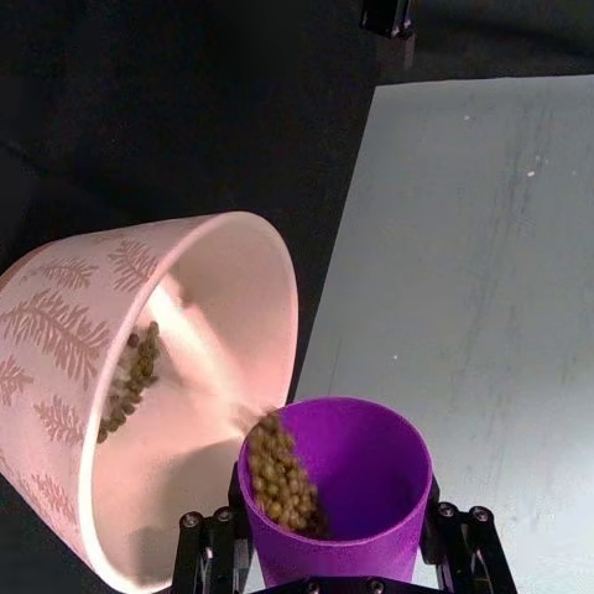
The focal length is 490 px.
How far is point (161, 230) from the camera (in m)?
0.153
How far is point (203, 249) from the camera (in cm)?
19.8
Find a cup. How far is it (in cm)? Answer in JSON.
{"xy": [212, 277], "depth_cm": 22.5}
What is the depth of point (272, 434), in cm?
15.7
